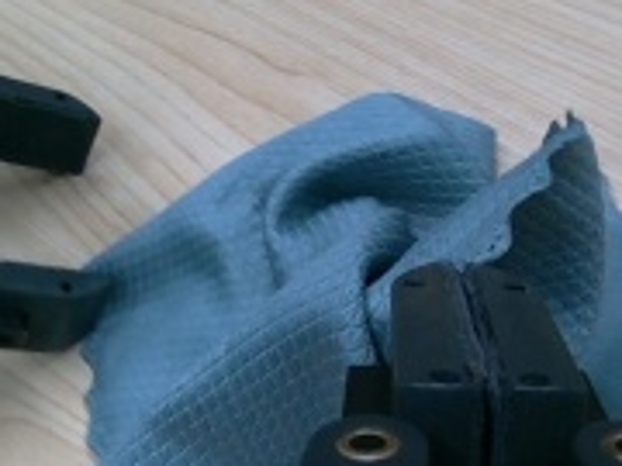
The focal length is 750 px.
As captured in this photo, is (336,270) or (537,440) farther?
(336,270)

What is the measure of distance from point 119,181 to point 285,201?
79 millimetres

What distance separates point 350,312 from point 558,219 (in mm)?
42

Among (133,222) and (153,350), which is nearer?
(153,350)

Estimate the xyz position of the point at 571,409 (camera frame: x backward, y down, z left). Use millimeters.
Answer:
(-75, 18, -27)

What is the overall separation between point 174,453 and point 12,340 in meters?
0.07

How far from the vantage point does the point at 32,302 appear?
0.18 metres

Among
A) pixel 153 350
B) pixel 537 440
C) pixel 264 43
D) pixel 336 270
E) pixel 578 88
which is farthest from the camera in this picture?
pixel 264 43

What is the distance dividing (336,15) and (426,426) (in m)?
0.20

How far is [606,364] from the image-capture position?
0.502 feet

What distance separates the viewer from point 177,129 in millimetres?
239

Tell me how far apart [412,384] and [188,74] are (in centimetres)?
19.5

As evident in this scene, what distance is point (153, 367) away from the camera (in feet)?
0.59

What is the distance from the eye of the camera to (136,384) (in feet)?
0.59

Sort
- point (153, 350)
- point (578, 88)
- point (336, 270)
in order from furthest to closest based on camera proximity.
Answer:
point (578, 88)
point (153, 350)
point (336, 270)

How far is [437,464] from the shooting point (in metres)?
0.08

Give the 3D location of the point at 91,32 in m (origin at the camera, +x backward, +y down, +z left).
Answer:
(-0.279, -0.069, 0.075)

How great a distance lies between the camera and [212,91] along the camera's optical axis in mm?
246

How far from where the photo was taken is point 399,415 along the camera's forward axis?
0.08 meters

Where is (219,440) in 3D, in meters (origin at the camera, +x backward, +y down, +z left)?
(-0.138, 0.038, 0.017)

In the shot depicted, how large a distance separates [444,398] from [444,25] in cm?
18.6

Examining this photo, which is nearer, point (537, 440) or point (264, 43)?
point (537, 440)

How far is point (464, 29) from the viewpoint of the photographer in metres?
0.24
